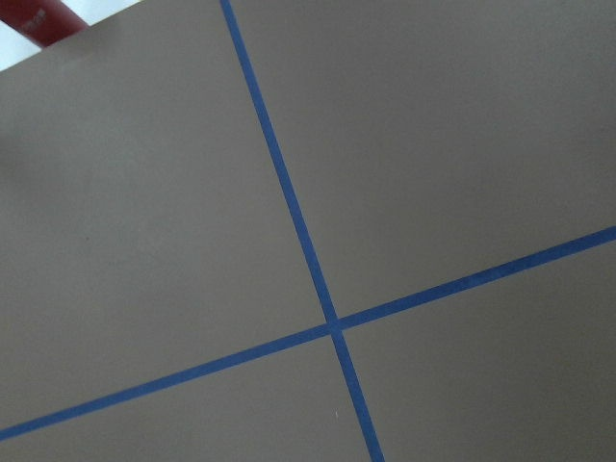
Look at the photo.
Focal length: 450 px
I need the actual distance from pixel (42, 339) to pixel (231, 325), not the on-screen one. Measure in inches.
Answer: 7.8 in
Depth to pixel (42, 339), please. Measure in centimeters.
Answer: 43.7 cm
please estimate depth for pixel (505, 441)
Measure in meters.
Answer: 0.334 m
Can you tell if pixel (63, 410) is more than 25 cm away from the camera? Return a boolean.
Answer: True
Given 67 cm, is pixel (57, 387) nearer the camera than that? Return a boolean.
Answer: True
